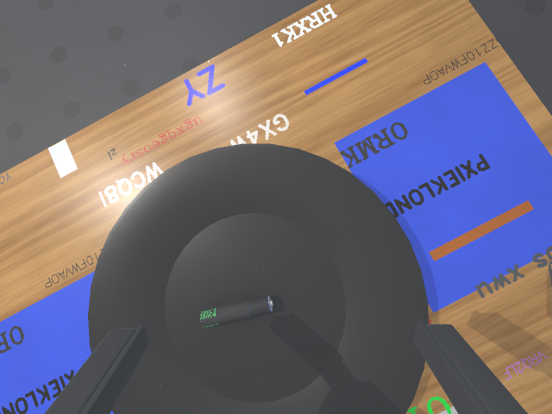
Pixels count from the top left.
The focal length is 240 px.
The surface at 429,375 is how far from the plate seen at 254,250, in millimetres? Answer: 133 millimetres
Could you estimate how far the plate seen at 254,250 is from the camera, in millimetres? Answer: 157 millimetres
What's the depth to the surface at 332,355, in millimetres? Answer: 148 millimetres
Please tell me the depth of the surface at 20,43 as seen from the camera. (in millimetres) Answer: 191 millimetres
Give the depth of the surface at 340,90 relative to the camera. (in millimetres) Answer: 168 millimetres
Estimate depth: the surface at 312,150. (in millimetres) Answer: 165 millimetres
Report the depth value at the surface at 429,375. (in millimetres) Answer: 147 millimetres
